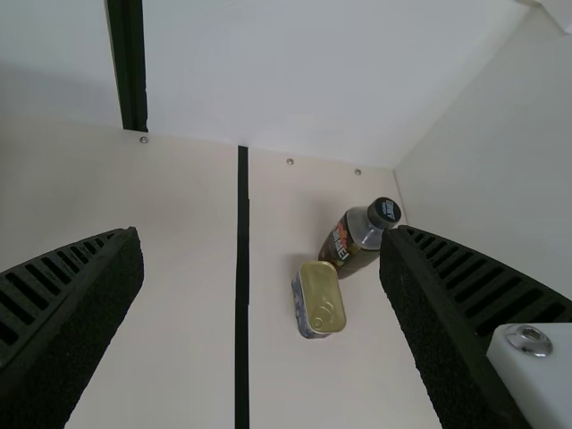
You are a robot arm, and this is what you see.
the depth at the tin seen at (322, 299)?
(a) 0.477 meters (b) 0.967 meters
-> a
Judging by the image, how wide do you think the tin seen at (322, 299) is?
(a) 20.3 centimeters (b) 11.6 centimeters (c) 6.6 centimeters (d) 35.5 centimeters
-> c
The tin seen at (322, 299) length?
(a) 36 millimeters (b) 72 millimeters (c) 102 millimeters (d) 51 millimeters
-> c
